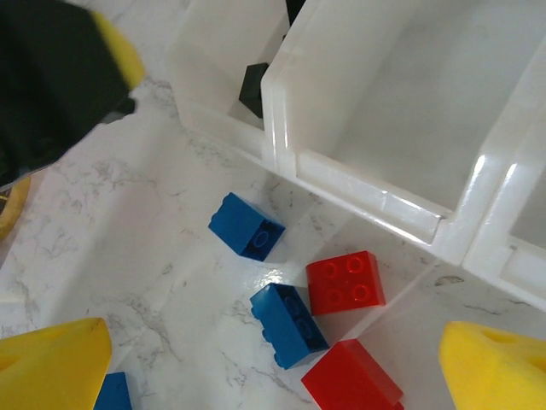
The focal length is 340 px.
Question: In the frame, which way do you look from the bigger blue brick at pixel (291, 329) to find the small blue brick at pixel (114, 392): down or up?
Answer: down

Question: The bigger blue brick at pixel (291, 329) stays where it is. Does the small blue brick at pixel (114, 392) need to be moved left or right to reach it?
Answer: right

